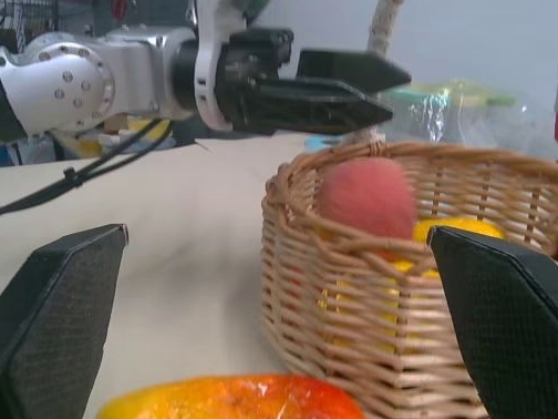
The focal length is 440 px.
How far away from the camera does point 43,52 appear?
0.796 feet

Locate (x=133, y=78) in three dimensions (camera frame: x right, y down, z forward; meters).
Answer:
(-0.088, -0.080, 0.260)

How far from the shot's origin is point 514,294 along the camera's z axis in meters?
0.073

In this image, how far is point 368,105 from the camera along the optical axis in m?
0.224

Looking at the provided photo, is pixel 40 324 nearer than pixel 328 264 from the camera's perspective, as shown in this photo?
Yes

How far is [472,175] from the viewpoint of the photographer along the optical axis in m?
0.339

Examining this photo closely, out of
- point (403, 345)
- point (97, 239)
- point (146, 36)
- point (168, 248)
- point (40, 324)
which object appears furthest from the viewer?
point (168, 248)

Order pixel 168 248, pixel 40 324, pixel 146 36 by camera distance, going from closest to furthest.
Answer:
pixel 40 324
pixel 146 36
pixel 168 248

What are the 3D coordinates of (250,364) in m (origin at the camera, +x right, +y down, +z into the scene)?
(-0.017, 0.092, 0.259)

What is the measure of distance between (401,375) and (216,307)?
15.3cm

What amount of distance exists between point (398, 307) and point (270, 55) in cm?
15.0

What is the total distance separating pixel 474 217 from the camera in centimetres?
34.4

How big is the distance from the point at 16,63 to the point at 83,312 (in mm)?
232

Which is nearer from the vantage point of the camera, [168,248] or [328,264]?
[328,264]

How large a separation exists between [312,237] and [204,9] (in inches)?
5.53

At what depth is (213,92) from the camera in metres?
0.247

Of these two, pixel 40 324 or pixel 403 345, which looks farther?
pixel 403 345

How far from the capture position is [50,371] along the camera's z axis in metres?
0.060

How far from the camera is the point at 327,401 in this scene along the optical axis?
176 millimetres

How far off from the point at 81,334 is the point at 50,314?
0.012 meters

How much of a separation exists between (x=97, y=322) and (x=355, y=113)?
17.8 cm

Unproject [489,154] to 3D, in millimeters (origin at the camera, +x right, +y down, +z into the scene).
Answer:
(151, -39, 326)

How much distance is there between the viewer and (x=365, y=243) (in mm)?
183
